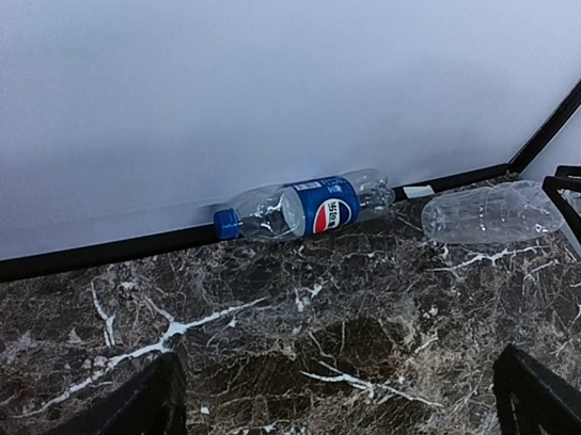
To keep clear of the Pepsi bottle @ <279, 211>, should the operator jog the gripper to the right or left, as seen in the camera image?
right
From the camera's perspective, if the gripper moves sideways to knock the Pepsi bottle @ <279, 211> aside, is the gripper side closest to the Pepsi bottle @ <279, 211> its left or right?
left
